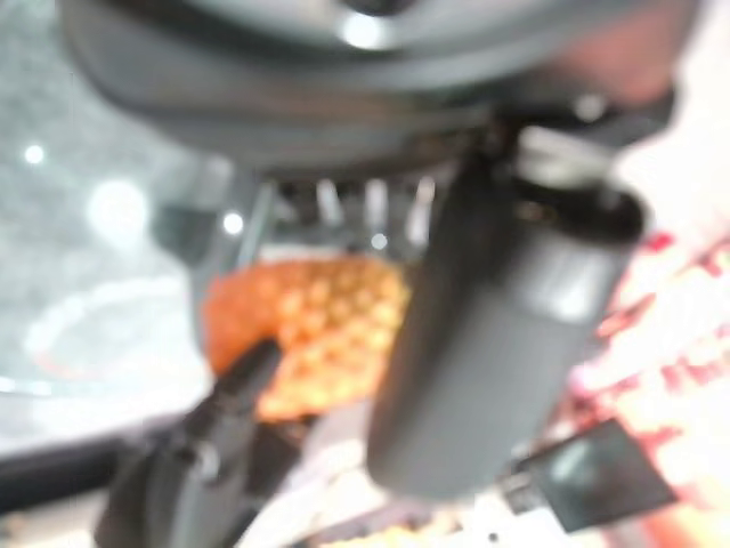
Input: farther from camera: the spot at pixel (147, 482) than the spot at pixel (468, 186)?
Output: yes
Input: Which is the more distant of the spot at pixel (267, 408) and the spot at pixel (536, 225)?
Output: the spot at pixel (267, 408)
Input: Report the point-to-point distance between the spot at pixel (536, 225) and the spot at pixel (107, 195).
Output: ~326 millimetres
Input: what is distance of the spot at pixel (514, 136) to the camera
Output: ~58 millimetres
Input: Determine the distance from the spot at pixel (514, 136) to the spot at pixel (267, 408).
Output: ~188 millimetres
